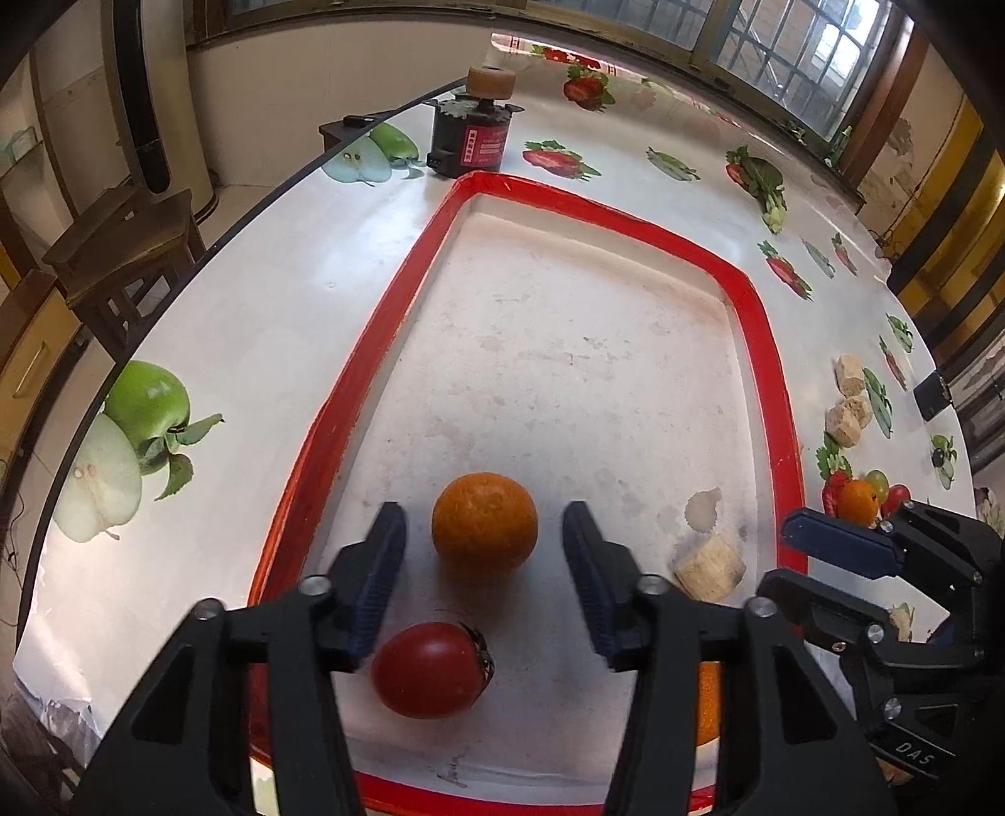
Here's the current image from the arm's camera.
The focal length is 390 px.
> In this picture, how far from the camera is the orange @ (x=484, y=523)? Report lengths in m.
0.110 meters
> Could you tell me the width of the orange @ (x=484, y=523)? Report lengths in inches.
1.3 inches
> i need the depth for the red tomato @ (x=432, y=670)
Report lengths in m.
0.087 meters
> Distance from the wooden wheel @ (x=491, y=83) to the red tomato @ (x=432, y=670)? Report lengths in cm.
31.4 centimeters
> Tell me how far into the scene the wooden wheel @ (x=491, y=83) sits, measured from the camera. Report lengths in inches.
7.6 inches
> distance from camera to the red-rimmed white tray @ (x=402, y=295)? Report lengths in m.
0.159 meters
